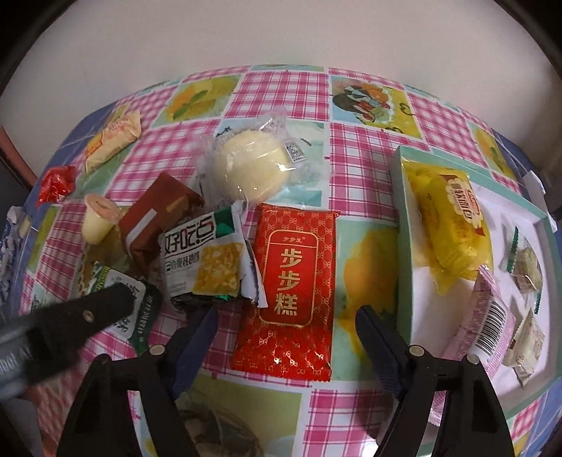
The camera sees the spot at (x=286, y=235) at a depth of 5.6 in.
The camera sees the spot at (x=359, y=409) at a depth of 4.1 in.
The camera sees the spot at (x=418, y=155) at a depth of 5.9 in.
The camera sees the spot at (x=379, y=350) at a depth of 2.9 in.
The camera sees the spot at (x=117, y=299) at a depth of 3.4 in.
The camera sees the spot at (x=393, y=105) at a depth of 8.7 in.
